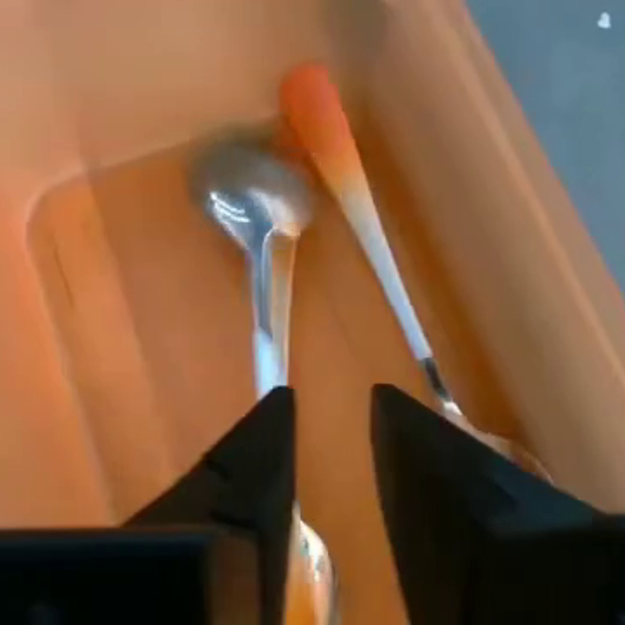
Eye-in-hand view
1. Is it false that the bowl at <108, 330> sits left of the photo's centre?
No
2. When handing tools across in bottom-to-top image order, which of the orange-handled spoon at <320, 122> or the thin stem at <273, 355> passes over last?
The orange-handled spoon
